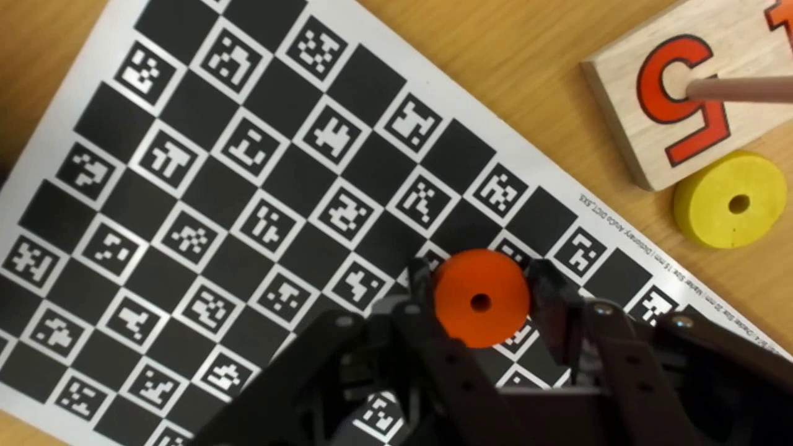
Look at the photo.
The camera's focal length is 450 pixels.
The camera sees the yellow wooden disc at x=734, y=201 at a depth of 0.170m.
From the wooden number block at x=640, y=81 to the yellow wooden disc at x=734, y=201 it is 0.063m.
